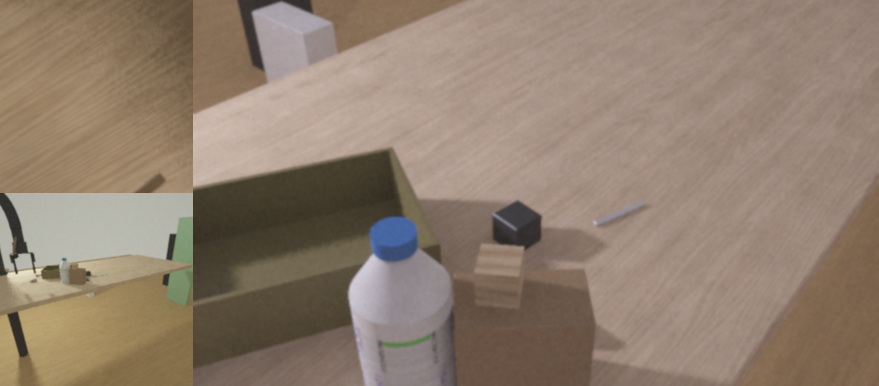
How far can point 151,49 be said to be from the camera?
7.73 inches

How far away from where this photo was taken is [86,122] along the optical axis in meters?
0.20

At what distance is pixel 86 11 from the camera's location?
0.620 ft

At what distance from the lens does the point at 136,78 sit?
19.8cm
